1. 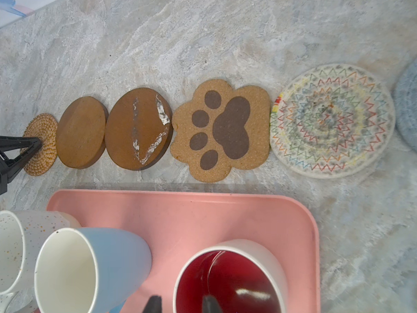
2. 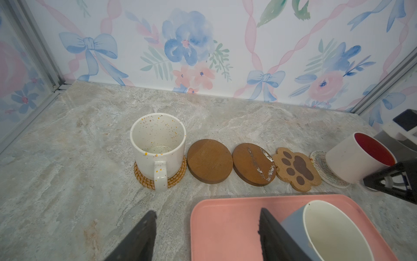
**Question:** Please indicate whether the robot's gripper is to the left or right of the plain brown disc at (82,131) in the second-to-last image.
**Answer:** Right

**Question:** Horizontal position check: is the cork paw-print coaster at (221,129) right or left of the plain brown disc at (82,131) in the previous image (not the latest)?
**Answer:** Right

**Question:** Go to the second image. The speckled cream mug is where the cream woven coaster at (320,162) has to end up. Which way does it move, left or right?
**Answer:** Left

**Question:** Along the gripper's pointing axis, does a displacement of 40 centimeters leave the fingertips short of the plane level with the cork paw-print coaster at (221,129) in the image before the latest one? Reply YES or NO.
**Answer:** NO

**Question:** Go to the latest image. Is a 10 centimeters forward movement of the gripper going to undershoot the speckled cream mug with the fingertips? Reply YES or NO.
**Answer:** YES

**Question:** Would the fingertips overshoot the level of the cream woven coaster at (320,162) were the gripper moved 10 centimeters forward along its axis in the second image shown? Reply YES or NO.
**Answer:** NO

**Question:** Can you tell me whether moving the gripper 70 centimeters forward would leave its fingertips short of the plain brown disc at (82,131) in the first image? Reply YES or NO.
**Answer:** NO

